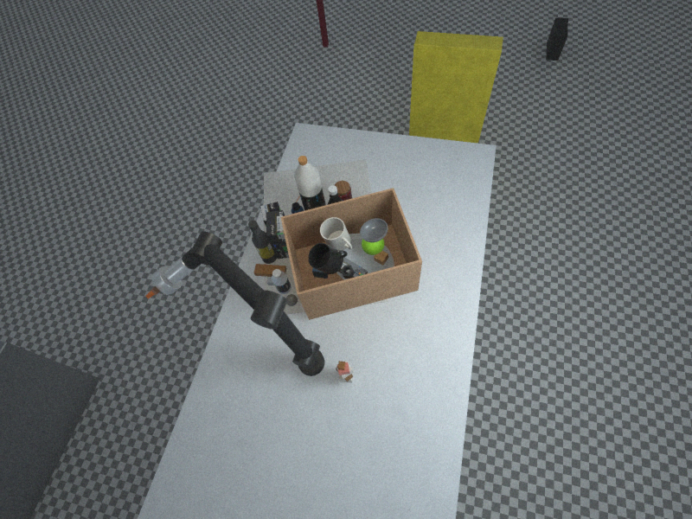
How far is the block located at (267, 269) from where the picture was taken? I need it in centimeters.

159

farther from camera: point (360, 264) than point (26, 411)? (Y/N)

N

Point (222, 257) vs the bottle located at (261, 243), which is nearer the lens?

point (222, 257)

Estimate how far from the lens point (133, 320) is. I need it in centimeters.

244

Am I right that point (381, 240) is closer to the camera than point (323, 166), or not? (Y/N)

Y

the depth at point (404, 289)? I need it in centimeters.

148

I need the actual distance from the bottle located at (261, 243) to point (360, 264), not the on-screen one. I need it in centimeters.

36

